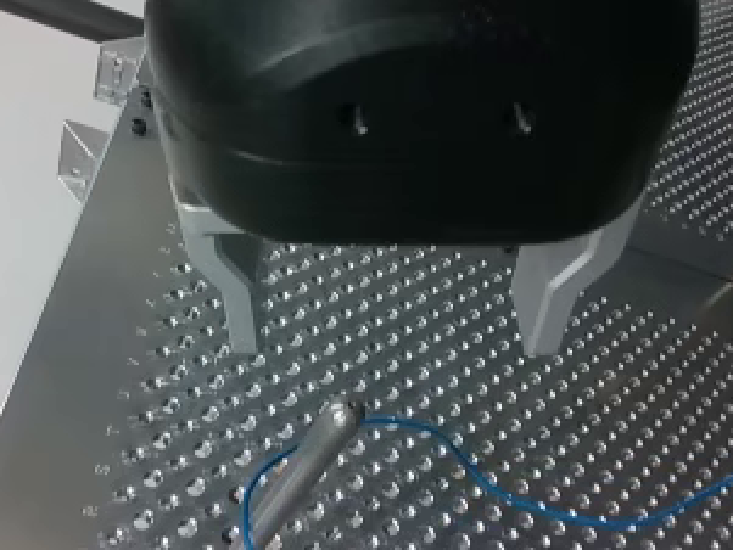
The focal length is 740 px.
<question>How far does the spot at pixel column 140, row 380 lie from the point of view of this shot, in centimeters? Digits only.</question>
<answer>36.7</answer>
<question>How far off is the spot at pixel column 556, row 522 from whoever took this picture, in centimeters? Digits only.</question>
<answer>41.1</answer>
<question>i need the depth for the spot at pixel column 308, row 349
(in centimeters) Digits only.</question>
<answer>41.9</answer>
<question>How far off is the spot at pixel column 624, row 480 from whoever took this picture, in centimeters? Digits only.</question>
<answer>45.0</answer>
